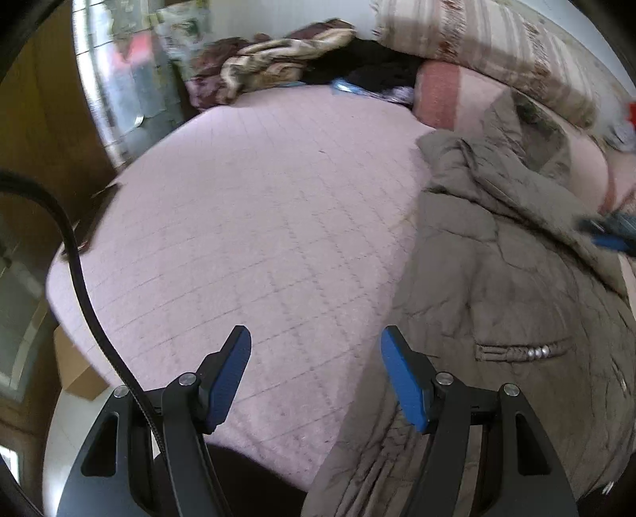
deeper of the surface at (284,201) and the surface at (208,346) - the surface at (284,201)
depth at the surface at (246,292) - 205mm
camera-to-surface at (225,311) distance - 193mm
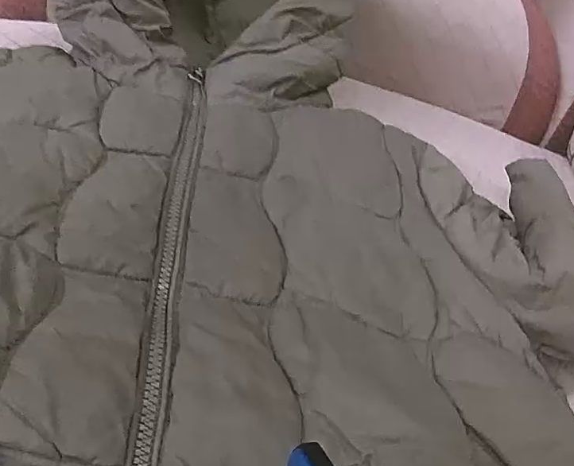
deeper of the surface at (453,429) and the surface at (516,361) - the surface at (516,361)
depth at the surface at (308,123) - 379mm
camera-to-surface at (559,326) distance - 279mm
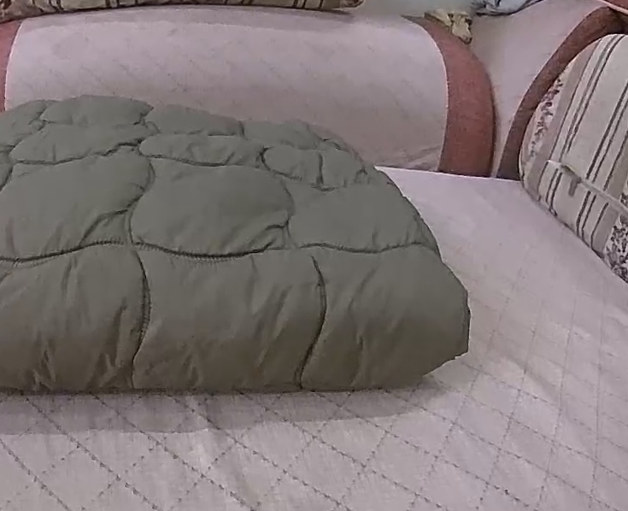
deeper of the surface at (429,308) and the surface at (312,171) - the surface at (312,171)
depth at the surface at (160,224) - 294mm
camera-to-surface at (320,417) distance - 314mm
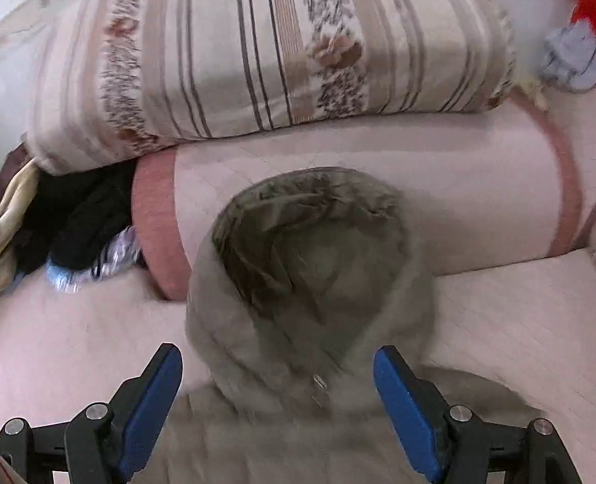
depth at the surface at (275,439) - 278mm
camera-to-surface at (496,163) distance - 400mm
